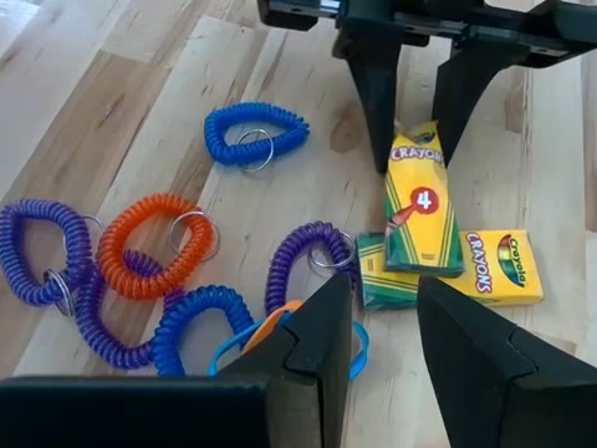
Prompt: From the camera, which is not to the left of the other, the purple coil at (128, 359) or the blue coil at (241, 154)?
Response: The blue coil.

Prompt: If the purple coil at (128, 359) and the blue coil at (241, 154) swapped places, which one would move rightward in the picture, the purple coil at (128, 359) or the blue coil at (241, 154)?
Response: The purple coil.

Prompt: To move the yellow crayon box at (499, 279) farther from the middle of the picture, which way would it have to go, left or right?
Response: Right.

